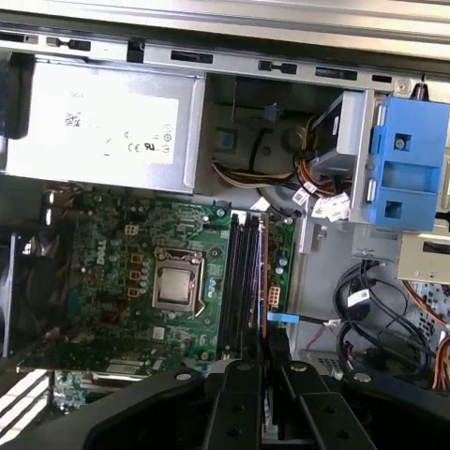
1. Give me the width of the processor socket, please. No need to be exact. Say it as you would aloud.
forty-eight millimetres
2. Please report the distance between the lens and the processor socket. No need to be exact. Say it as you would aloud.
three hundred ninety-one millimetres
